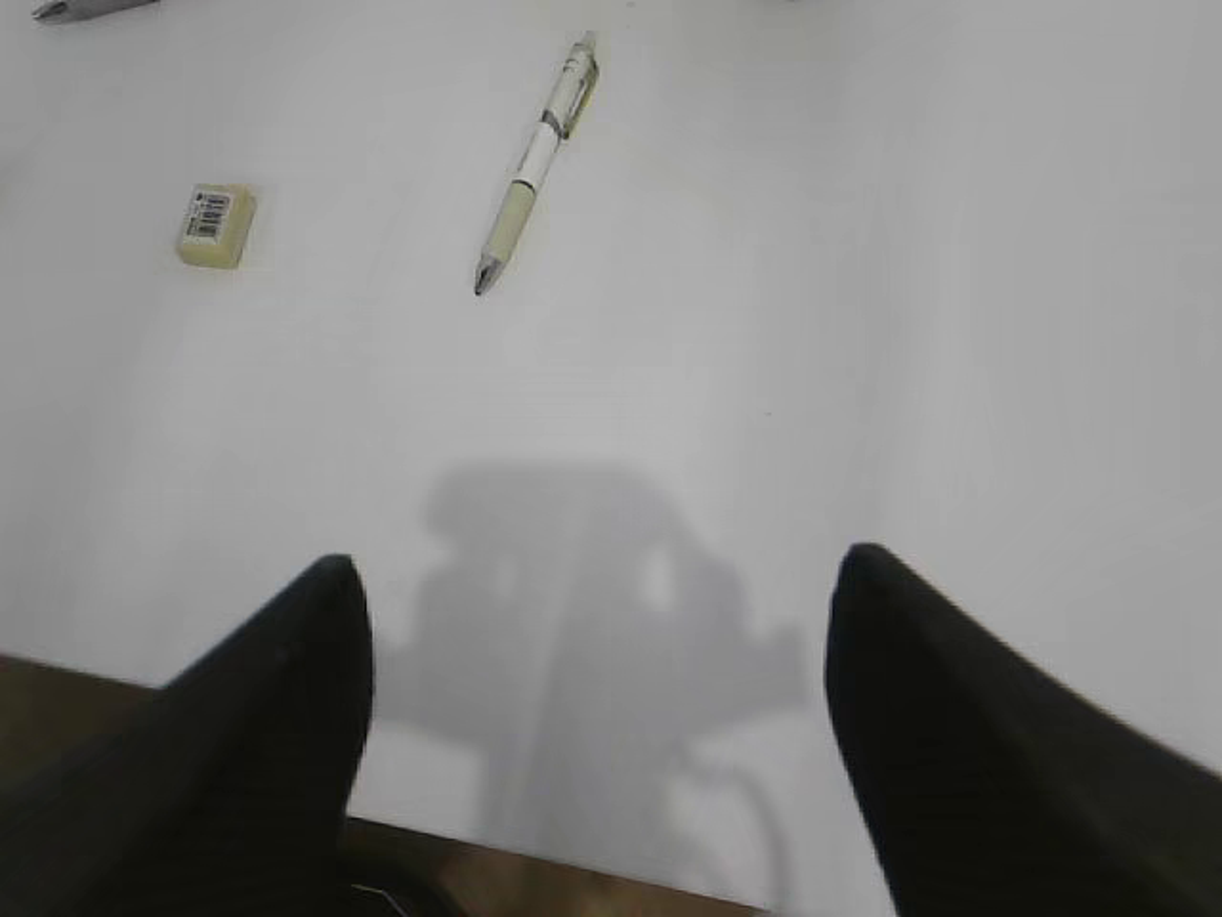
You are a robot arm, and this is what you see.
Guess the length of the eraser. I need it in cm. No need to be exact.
3cm.
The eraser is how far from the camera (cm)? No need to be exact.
37cm.
